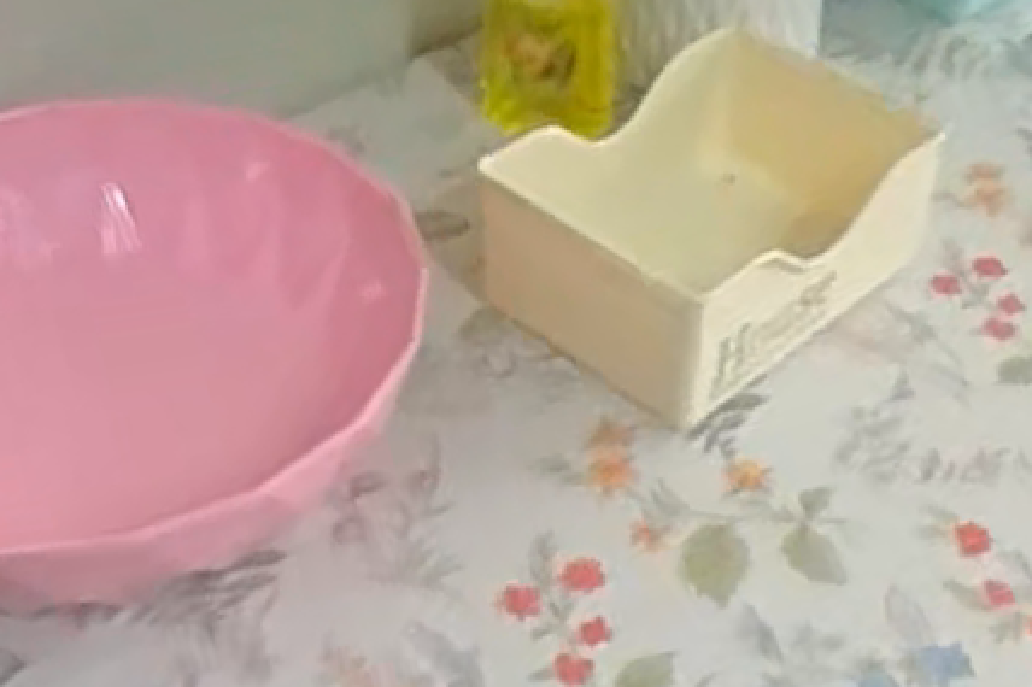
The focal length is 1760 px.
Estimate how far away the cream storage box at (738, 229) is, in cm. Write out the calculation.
Endpoints: (529, 331), (860, 81)
Real size ≈ 16.4 cm
Size in the image = √((860 − 529)² + (331 − 81)²) = 415 px
Depth = focal length × real size / size in the image = 1760 × 16.4 / 415 = 69.6 cm
